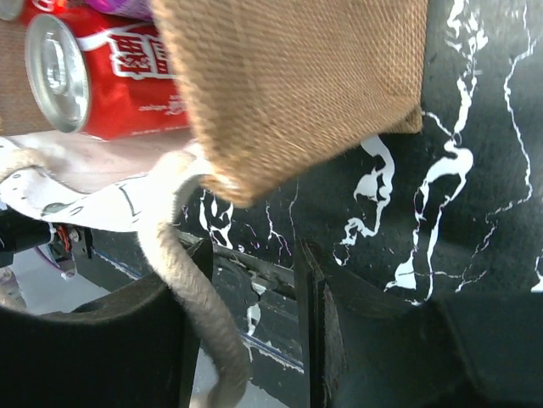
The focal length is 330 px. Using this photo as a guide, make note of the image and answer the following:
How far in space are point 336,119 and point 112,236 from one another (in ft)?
1.27

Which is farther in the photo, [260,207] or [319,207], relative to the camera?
[260,207]

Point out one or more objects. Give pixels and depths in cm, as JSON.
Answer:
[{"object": "red can", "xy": [103, 72], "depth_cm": 15.1}]

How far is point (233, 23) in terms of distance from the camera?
7.8 cm

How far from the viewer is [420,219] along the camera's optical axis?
0.20 m

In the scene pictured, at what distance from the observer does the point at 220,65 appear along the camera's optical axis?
0.07m

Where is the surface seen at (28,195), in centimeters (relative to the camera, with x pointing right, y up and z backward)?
(-10.8, 0.5, -14.6)

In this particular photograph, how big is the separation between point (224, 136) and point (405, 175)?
0.15 meters

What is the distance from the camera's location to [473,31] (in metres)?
0.16

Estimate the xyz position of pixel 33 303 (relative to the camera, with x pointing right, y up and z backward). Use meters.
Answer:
(-0.499, -0.202, -0.690)

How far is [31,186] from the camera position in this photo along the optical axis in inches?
5.95

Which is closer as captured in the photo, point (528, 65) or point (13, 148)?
point (528, 65)

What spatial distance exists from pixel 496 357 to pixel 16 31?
0.822ft

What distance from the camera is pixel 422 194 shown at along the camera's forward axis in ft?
0.63

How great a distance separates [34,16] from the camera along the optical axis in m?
0.17

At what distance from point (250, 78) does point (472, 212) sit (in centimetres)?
15.3

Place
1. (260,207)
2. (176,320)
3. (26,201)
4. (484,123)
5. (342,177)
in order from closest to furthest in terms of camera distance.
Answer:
(176,320), (26,201), (484,123), (342,177), (260,207)

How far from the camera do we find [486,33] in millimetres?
154
